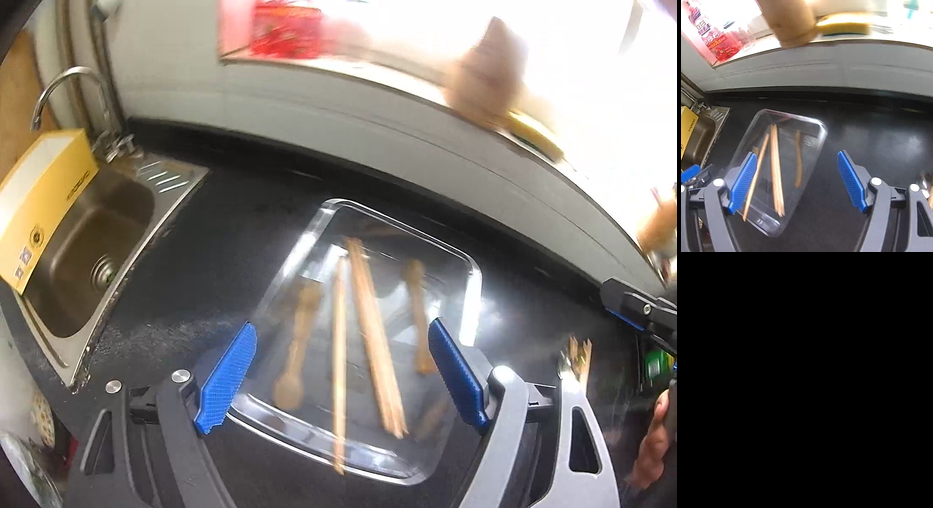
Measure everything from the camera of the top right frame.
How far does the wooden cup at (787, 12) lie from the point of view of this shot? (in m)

0.187

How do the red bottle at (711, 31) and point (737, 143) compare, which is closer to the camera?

red bottle at (711, 31)

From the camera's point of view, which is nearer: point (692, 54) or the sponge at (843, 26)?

sponge at (843, 26)

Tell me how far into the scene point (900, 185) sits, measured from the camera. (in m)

0.225

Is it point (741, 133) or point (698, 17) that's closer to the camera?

point (698, 17)

